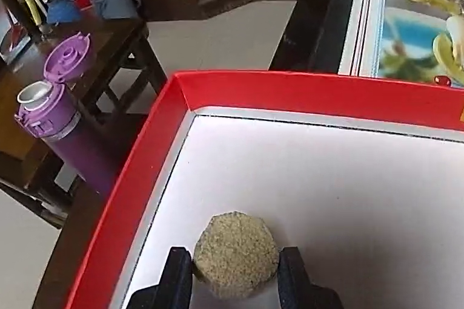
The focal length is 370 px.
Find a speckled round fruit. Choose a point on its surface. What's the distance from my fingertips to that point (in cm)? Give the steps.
Where the fingertips would meet: pixel (232, 258), depth ≈ 13.1 cm
Speckled round fruit: pixel (236, 263), depth ≈ 11.7 cm
Forward = object depth - fingertip depth = 11.7 - 13.1 = -1.4 cm
Right of the fingertips ≈ 0.1 cm
Down from the fingertips ≈ -0.2 cm
Distance = √(forward² + right² + down²) = √((-1.4)² + 0.1² + (-0.2)²) = 1.4 cm
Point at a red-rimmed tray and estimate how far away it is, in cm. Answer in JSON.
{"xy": [141, 176], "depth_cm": 14.6}
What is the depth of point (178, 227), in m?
0.151
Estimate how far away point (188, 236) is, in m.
0.147
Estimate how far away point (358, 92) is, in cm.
13.9
